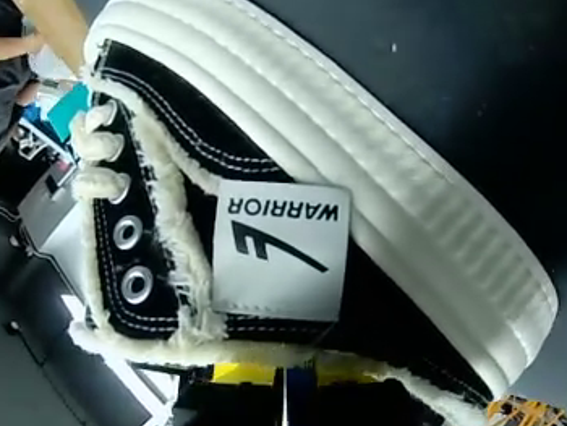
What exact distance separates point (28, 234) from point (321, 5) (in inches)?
178.64

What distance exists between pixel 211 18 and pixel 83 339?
0.400ft

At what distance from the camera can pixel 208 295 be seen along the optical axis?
9.6 centimetres

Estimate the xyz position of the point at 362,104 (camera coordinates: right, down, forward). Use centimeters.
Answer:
(2.3, -3.1, 9.3)

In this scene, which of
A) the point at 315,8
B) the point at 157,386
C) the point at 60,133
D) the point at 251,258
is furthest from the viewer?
the point at 157,386

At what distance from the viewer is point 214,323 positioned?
9.4cm

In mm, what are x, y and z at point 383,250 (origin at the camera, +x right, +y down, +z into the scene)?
(27, 10, 90)

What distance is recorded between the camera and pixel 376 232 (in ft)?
0.299

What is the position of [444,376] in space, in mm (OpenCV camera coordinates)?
(48, 49, 85)

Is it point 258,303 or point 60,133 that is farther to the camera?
point 60,133

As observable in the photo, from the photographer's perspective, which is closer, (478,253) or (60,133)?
(478,253)

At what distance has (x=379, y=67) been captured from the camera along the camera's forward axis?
76 millimetres

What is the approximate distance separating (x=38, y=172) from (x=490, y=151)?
458.2 centimetres

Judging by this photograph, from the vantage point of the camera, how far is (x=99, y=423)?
9.257 feet

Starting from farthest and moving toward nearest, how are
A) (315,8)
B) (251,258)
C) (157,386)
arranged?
(157,386) → (251,258) → (315,8)

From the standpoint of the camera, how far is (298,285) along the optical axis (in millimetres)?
94

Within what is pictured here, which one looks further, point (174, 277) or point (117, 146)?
point (117, 146)

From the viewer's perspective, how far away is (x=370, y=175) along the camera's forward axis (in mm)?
93

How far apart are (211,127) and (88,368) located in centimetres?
404.0

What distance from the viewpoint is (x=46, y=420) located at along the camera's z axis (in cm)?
247.5

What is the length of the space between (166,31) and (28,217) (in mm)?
4534

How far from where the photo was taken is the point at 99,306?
0.100m
